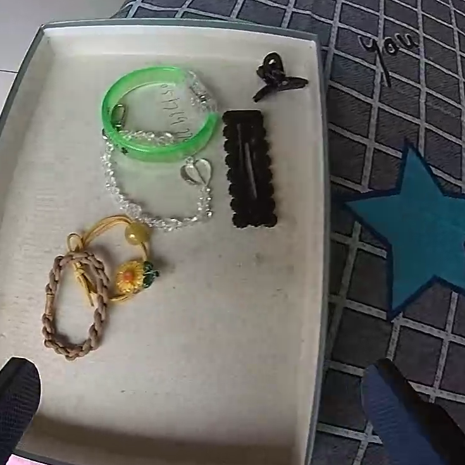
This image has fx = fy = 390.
In camera terms, the target is the shallow white tray seen at (196, 362): what left/right, up/down and forward/back move should the black scalloped hair clip seen at (249, 172) make to get there? Round it.
1 inch to the left, then 4 inches down, then 1 inch back
Would you say the black scalloped hair clip is narrower than 0.6 inches? Reply YES or NO.
NO
